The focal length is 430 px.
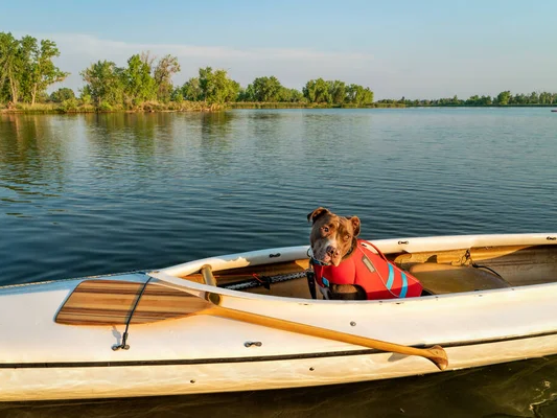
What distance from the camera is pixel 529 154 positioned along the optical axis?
21359 millimetres

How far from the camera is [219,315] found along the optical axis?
12.9ft

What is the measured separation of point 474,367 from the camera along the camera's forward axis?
4.67 m

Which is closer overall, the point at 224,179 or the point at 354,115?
the point at 224,179

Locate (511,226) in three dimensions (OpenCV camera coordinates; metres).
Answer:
(5.44, 0.40, 10.08)

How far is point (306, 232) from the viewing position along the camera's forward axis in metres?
9.27

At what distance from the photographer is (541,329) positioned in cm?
433

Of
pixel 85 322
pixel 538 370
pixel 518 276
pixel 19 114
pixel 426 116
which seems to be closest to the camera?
pixel 85 322

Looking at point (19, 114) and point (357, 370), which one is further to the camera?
point (19, 114)

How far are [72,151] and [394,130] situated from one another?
27.0m

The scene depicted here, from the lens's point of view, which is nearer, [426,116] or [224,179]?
[224,179]

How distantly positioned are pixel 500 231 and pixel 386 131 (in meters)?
28.8

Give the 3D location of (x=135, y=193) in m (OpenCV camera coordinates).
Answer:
(-4.15, -0.44, 12.51)

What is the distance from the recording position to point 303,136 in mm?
31252

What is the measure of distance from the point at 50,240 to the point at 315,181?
28.6ft

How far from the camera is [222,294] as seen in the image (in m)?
3.99

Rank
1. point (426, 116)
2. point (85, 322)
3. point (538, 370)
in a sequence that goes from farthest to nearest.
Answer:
1. point (426, 116)
2. point (538, 370)
3. point (85, 322)

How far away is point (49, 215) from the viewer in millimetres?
10080

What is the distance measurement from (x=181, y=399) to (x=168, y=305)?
0.97 m

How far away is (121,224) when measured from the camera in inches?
375

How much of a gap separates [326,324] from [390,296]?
83cm

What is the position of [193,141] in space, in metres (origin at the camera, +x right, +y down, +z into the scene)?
(-5.36, -4.27, 27.32)

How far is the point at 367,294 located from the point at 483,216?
7780 mm
